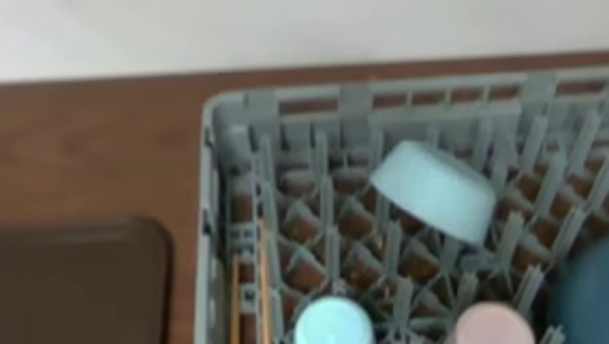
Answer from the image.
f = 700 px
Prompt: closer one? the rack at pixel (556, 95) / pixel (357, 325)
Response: Pixel (357, 325).

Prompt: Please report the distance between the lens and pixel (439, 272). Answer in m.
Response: 0.647 m.

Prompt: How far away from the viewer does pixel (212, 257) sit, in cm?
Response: 59.8 cm.

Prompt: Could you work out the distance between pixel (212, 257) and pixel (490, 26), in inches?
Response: 17.2 in.

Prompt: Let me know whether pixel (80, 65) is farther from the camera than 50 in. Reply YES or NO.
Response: NO.

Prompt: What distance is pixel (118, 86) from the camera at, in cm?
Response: 83.7 cm.

